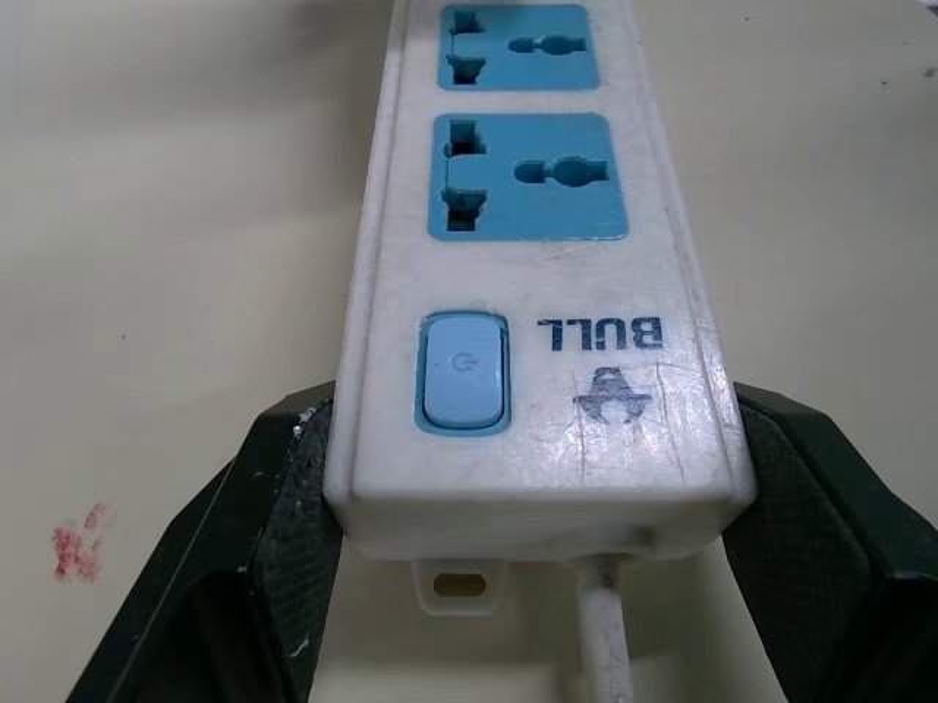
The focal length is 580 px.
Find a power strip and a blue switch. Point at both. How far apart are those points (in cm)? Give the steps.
Power strip: at (535, 403), depth ≈ 7.7 cm
Blue switch: at (463, 355), depth ≈ 8.0 cm
Difference across the image ≈ 1.2 cm
Depth difference = 8.0 - 7.7 = 0.3 cm
Straight-line distance = √(difference across the image² + depth difference²) = √(1.2² + 0.3²) = 1.2 cm
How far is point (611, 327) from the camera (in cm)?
8.2
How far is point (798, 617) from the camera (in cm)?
6.7
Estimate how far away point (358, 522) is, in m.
0.08
